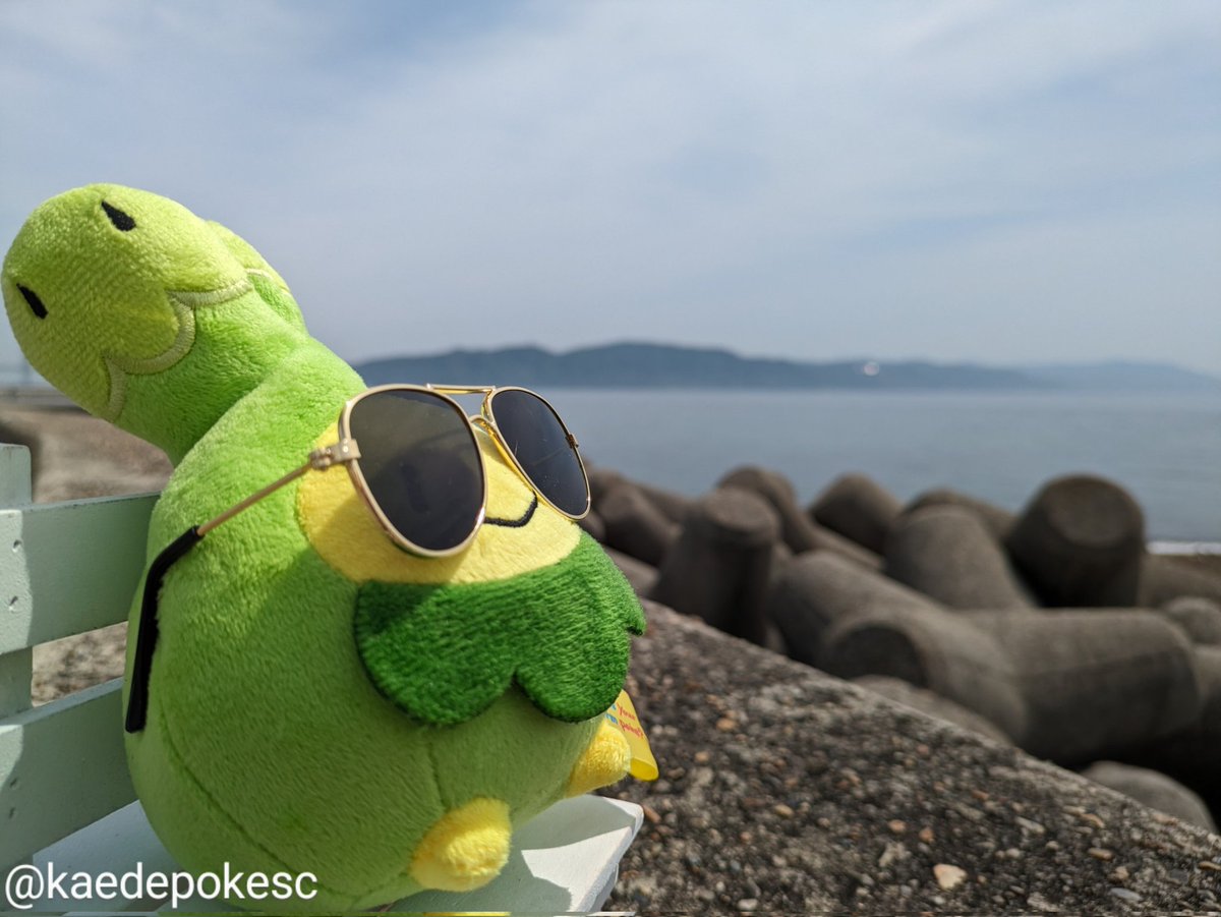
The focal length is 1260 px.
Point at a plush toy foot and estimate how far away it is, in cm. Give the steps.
Location: (464, 848)
Edge pixels: (420, 883), (508, 811)
Apparent size = sqrt((508 - 420)**2 + (883 - 811)**2) = 114 px
Physical size ~ 1.9 cm
Depth = focal length * physical size / apparent size = 1260 * 1.9 / 114 = 21.0 cm
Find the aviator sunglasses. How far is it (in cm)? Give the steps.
Location: (411, 480)
Edge pixels: (140, 605), (558, 414)
Apparent size = sqrt((558 - 140)**2 + (605 - 414)**2) = 460 px
Physical size ~ 7.9 cm
Depth = focal length * physical size / apparent size = 1260 * 7.9 / 460 = 21.6 cm
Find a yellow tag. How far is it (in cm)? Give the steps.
Location: (634, 738)
Edge pixels: (619, 692), (649, 780)
Apparent size = sqrt((649 - 619)**2 + (780 - 692)**2) = 93 px
Physical size ~ 2.0 cm
Depth = focal length * physical size / apparent size = 1260 * 2.0 / 93 = 27.1 cm
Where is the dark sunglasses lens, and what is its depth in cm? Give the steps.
Location: (420, 465)
Edge pixels: (383, 392), (460, 543)
Apparent size = sqrt((460 - 383)**2 + (543 - 392)**2) = 169 px
Physical size ~ 2.9 cm
Depth = focal length * physical size / apparent size = 1260 * 2.9 / 169 = 21.6 cm
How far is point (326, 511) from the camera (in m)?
0.212
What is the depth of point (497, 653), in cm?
21.1
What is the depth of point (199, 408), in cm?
23.9
